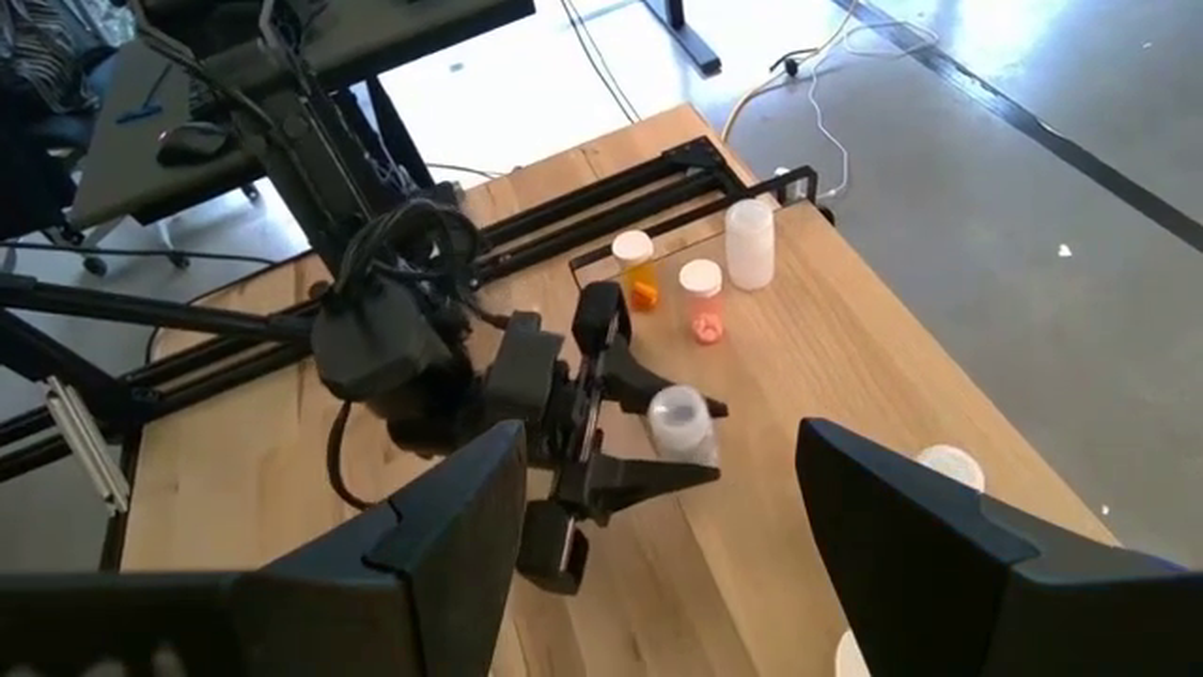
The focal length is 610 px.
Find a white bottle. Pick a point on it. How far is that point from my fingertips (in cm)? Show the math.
Where the fingertips would meet: pixel (673, 442), depth: about 10.9 cm
White bottle: pixel (749, 215), depth: about 40.9 cm
Forward = object depth - fingertip depth = 40.9 - 10.9 = 30.0 cm
Right of the fingertips: about 8.0 cm
Down from the fingertips: about -10.1 cm
Distance = sqrt(forward^2 + right^2 + down^2) = sqrt(30.0^2 + 8.0^2 + (-10.1)^2) = 32.6 cm
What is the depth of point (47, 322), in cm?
62.0
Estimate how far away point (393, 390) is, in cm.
34.2
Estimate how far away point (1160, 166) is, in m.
1.715
